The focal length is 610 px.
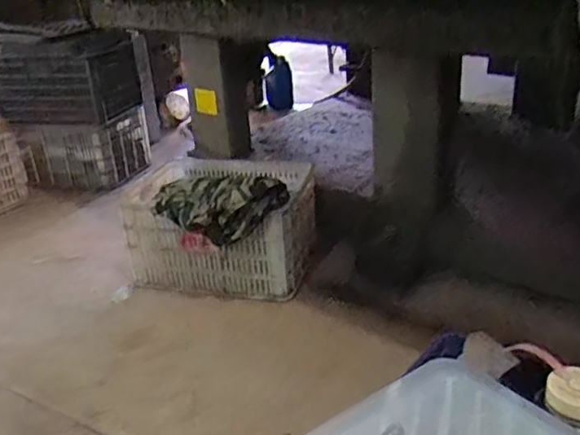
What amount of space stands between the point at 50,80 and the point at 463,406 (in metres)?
2.15

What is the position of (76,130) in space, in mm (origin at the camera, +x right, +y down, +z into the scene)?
(-833, -339, 2362)

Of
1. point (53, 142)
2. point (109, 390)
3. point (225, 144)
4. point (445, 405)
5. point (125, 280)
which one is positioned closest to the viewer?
point (445, 405)

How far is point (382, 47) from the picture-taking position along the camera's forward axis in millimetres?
1456

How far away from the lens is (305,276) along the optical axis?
1.68 metres

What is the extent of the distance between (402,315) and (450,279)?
0.18m

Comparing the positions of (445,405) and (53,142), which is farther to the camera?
(53,142)

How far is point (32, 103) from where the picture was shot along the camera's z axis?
234.5cm

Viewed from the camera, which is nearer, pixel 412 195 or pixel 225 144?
pixel 412 195

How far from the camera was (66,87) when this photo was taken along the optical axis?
2311 mm

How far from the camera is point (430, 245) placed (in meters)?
1.57

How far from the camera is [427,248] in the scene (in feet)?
5.20

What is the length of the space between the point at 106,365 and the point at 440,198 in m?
0.85

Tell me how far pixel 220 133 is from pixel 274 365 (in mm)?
917

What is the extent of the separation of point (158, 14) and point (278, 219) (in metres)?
0.67

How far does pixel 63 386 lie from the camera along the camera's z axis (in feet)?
4.17

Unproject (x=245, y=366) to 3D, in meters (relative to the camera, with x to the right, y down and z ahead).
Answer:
(-0.098, 0.331, 1.350)

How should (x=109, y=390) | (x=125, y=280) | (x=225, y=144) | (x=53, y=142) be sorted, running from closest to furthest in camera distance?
(x=109, y=390)
(x=125, y=280)
(x=225, y=144)
(x=53, y=142)

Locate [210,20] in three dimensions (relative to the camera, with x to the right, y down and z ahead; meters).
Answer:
(-0.207, -0.512, 1.582)

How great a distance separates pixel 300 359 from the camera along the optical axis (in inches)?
51.53

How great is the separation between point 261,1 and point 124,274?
0.86 m

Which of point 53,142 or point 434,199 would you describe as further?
point 53,142

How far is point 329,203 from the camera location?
5.974ft
